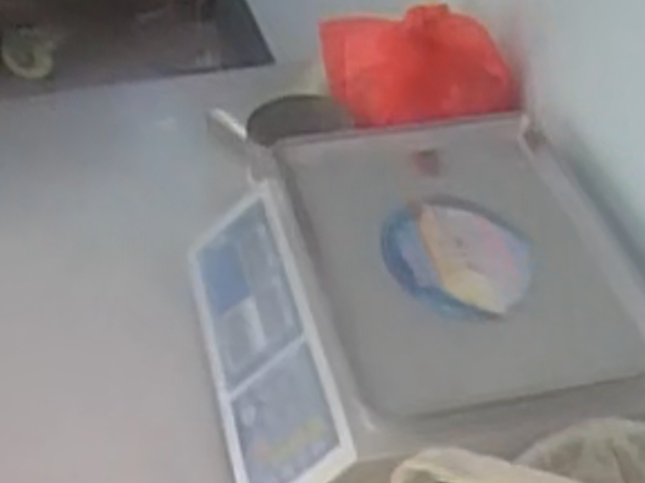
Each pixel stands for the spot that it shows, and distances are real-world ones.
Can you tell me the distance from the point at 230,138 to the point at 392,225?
1.097 feet

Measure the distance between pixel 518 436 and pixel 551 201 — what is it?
24.4cm

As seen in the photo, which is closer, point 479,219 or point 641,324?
point 641,324

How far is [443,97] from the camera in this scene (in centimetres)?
114.5

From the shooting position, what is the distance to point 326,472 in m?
0.865

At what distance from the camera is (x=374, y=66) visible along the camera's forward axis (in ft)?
3.878

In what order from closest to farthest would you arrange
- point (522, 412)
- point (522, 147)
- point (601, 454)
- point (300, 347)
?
point (601, 454) → point (522, 412) → point (300, 347) → point (522, 147)

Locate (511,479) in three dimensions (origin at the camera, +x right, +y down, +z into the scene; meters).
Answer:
(0.114, 0.144, 0.761)

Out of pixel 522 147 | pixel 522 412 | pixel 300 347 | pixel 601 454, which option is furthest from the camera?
pixel 522 147

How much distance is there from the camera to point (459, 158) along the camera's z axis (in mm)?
1070

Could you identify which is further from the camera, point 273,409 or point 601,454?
point 273,409

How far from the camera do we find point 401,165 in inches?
42.73

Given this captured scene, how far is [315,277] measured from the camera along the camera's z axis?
100.2 centimetres

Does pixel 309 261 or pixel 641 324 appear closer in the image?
pixel 641 324

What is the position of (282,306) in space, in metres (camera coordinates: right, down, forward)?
(-0.031, 0.051, 1.005)

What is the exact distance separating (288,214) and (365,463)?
0.943ft

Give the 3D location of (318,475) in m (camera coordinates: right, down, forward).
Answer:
(-0.003, 0.158, 0.866)

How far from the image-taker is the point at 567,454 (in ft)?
2.660

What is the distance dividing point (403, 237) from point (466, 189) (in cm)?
7.5

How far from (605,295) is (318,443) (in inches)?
9.21

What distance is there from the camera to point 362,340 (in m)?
0.937

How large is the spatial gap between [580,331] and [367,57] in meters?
0.404

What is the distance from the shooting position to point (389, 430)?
849mm
